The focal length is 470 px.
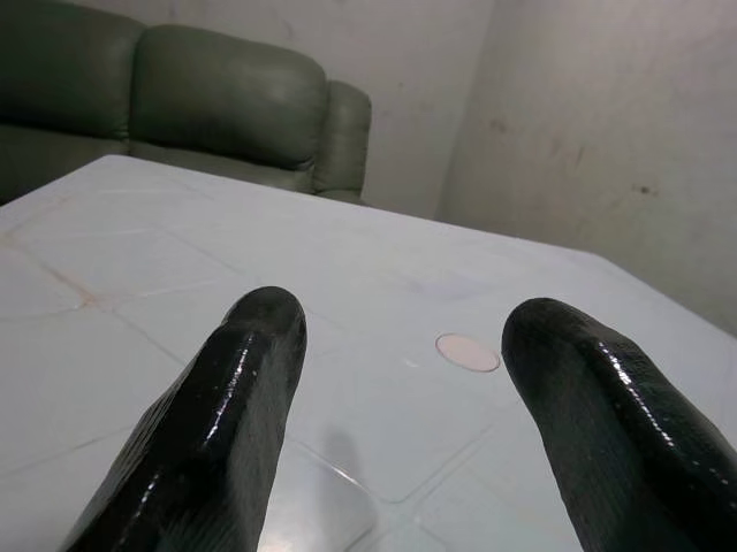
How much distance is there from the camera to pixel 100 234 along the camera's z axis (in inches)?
14.31

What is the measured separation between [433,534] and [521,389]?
0.118 m

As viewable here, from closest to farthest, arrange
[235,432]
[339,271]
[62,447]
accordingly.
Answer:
[235,432] → [62,447] → [339,271]

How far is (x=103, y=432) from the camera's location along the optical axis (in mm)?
192

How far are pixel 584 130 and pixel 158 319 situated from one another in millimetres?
991

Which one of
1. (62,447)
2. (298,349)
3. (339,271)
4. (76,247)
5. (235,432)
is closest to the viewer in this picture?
(235,432)

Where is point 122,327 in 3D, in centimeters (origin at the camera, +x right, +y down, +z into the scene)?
(-13.8, 2.7, 25.9)

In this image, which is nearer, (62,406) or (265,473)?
(265,473)

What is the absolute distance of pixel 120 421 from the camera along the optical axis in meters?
0.200

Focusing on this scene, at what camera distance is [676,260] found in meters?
0.810

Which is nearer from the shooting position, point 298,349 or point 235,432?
point 235,432

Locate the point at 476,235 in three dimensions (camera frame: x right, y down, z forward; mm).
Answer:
(164, -68, 738)

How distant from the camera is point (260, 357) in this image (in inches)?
2.79

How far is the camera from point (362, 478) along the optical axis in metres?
0.203

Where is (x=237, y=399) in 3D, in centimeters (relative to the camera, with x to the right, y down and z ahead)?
(-1.8, 1.6, 6.3)

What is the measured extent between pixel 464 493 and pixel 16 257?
0.307 m

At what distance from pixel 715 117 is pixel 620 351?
3.066ft

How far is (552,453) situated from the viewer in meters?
0.086

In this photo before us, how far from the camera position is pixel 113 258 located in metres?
0.331

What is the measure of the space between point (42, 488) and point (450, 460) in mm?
169

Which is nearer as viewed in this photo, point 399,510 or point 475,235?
point 399,510

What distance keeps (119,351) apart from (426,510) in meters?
0.170

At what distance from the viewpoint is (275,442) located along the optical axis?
0.271 ft
